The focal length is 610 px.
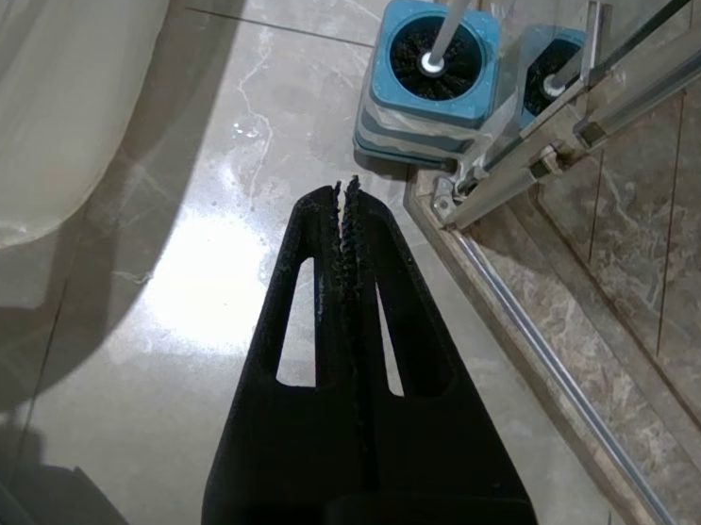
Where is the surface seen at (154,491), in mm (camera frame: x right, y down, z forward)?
(-199, 231, 599)

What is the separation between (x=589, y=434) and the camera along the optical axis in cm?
62.9

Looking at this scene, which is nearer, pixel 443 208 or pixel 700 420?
pixel 443 208

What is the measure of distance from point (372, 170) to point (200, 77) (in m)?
0.220

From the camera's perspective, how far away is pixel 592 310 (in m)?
0.649

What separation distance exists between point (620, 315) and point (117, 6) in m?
0.594

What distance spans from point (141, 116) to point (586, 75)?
18.60 inches

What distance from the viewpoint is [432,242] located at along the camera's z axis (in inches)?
26.29

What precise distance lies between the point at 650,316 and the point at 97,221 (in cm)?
59.3

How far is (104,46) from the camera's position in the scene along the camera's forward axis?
0.553 metres

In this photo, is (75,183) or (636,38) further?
(75,183)

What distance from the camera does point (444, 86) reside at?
0.532 metres

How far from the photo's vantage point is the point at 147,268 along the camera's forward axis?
0.630 m

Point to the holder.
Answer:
[432,75]

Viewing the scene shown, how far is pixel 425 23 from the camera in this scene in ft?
1.744

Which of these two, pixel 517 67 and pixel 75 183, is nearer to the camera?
pixel 517 67

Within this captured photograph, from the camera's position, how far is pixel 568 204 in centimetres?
68.6

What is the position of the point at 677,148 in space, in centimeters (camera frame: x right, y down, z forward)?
(36.0, -12.8, 71.6)
